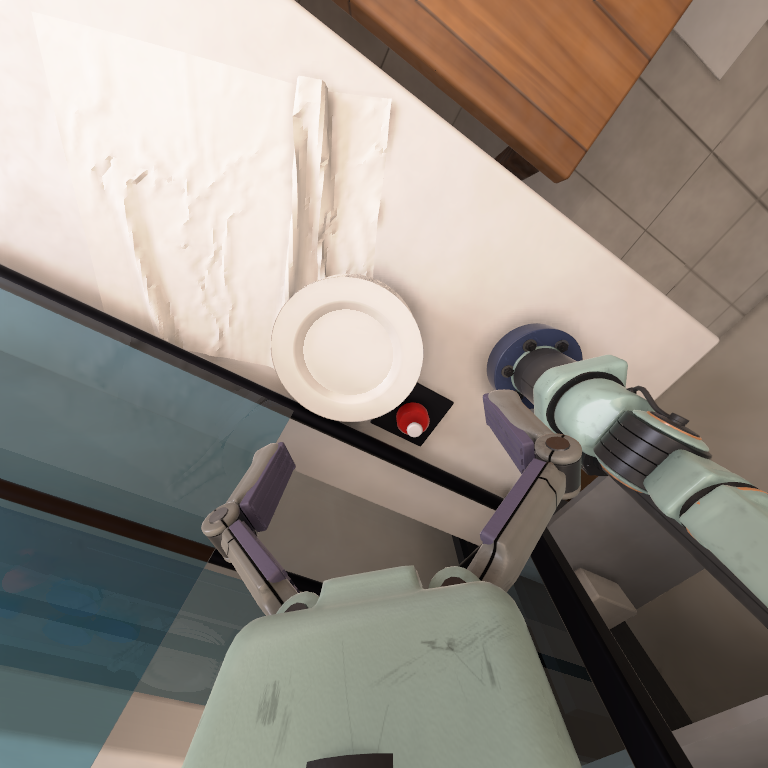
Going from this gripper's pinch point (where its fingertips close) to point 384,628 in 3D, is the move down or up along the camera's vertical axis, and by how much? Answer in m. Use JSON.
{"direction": "down", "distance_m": 0.019}

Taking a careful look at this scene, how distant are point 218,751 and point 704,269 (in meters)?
2.068

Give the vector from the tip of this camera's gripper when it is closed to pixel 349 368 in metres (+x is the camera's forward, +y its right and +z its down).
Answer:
(0.369, -0.062, -0.050)

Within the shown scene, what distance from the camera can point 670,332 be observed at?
1.826ft

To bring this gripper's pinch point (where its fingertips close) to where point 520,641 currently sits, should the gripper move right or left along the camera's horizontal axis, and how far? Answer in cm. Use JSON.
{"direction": "right", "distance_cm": 2.0}

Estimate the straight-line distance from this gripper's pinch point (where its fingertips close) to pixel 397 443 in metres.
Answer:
0.554

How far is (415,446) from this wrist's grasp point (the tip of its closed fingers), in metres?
0.564

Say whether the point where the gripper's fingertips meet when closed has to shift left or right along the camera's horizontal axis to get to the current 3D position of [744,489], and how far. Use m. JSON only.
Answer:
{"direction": "right", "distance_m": 0.288}

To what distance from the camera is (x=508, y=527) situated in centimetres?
6.5

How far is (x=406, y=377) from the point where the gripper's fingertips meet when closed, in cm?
36.9

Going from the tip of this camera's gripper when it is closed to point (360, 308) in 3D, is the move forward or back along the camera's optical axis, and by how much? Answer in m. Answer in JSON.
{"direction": "forward", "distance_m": 0.321}

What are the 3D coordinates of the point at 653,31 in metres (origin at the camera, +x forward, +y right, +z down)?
(0.449, 0.438, -0.573)

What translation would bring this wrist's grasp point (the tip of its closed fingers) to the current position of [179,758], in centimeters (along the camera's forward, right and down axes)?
(7.0, -14.6, 24.7)

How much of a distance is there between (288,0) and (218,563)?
1.081m

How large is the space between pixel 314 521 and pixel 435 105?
5.998ft

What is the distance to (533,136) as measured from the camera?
504 mm

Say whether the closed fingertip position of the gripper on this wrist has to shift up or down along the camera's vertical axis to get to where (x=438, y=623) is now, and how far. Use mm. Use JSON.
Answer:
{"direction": "down", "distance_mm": 17}

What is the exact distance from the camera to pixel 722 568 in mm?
280

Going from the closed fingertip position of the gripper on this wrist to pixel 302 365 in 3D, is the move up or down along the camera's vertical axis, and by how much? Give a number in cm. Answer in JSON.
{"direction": "up", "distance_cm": 5.5}

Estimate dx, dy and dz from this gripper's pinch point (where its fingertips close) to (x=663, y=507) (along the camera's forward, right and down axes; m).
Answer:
(0.126, 0.257, 0.092)
